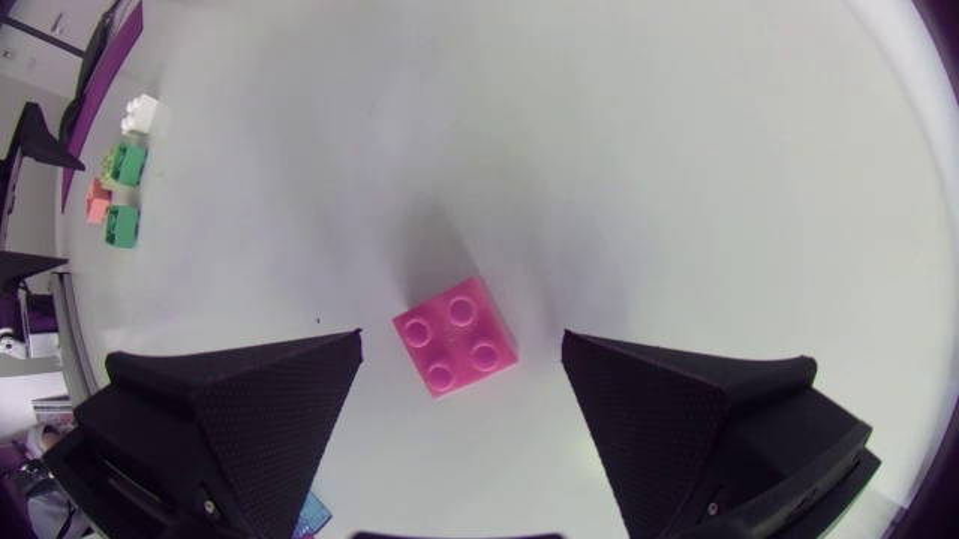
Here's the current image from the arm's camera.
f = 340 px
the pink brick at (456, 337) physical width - 32mm
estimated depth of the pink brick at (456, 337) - 108mm
